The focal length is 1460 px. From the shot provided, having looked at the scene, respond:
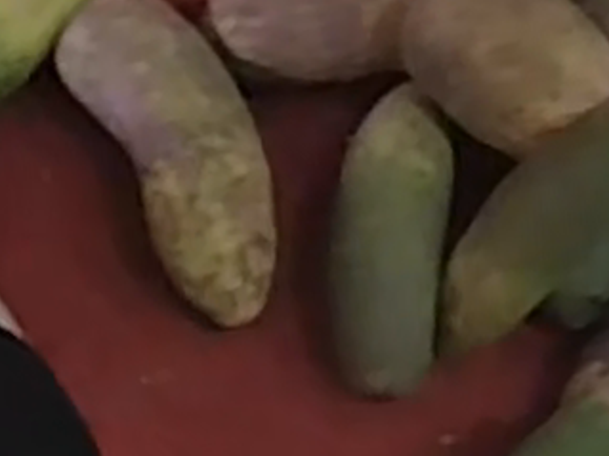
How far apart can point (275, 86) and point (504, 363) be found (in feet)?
0.668

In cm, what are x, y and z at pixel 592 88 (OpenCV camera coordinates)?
(14.8, -7.1, 76.5)

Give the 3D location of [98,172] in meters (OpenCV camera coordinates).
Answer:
(-0.117, -0.031, 0.827)

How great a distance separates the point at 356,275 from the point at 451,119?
0.339 feet

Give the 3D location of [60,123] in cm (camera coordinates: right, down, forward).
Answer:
(-13.8, -5.9, 82.7)

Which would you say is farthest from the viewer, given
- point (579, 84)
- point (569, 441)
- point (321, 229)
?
point (321, 229)

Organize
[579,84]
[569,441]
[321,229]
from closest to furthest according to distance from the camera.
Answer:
[569,441], [579,84], [321,229]

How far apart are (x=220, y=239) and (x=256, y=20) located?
13.3 cm

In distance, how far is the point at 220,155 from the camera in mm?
770

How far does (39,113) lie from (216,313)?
0.158 metres

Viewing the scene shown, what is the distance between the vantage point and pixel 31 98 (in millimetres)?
823

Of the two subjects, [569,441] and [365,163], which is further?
[365,163]

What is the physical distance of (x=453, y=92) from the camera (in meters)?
0.797

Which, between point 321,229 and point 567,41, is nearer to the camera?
point 567,41

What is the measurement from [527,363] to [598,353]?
60mm

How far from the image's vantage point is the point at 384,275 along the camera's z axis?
773 mm

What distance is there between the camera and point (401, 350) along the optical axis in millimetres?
769

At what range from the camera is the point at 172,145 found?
0.769 m

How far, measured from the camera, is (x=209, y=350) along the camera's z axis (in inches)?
31.52

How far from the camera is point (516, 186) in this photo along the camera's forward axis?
738 millimetres

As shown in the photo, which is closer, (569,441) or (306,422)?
(569,441)

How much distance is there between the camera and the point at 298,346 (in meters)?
0.818
